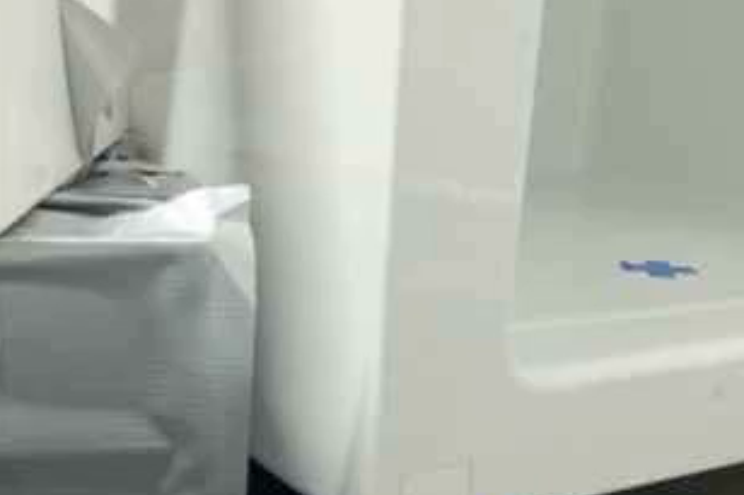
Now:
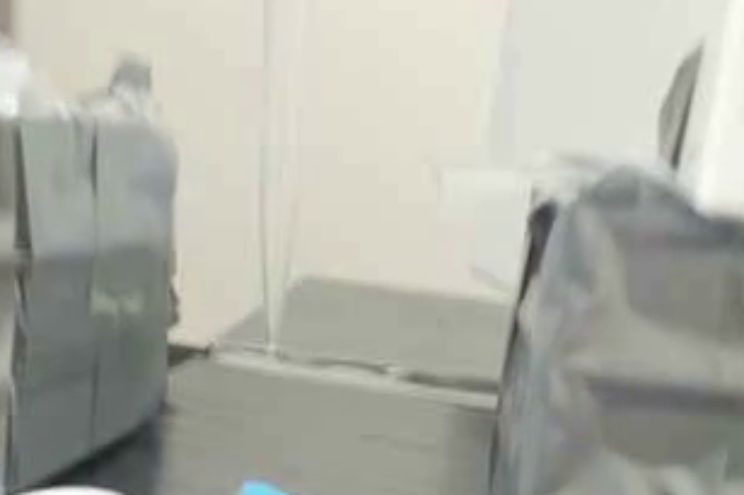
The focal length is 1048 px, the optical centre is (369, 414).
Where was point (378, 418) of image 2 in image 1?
out of view
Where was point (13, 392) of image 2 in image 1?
out of view
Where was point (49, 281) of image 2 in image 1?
out of view
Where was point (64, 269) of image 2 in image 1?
out of view
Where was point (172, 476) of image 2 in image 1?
out of view
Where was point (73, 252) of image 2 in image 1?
out of view
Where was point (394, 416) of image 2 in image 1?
out of view
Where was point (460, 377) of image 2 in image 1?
out of view
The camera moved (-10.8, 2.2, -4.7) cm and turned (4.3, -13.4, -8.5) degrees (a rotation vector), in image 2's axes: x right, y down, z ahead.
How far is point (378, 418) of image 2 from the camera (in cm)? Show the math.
In image 1: out of view, so can't triangulate
Depth by eye ≈ 44.5 cm
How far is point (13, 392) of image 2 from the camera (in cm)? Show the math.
In image 1: out of view, so can't triangulate
Depth by eye ≈ 30.3 cm
